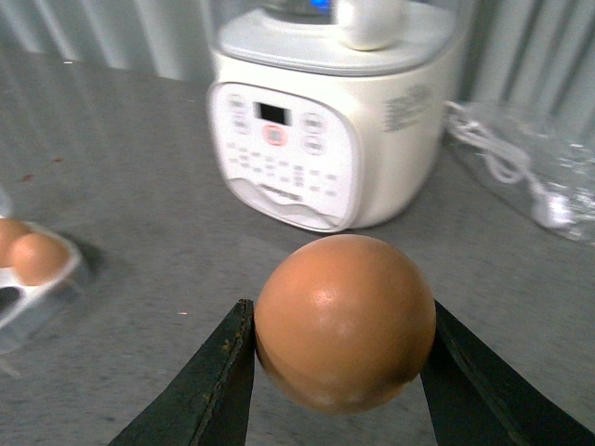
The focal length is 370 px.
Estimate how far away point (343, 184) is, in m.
0.293
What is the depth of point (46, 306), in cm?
30.9
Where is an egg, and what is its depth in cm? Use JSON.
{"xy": [346, 308], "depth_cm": 7.6}
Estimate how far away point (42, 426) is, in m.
0.255
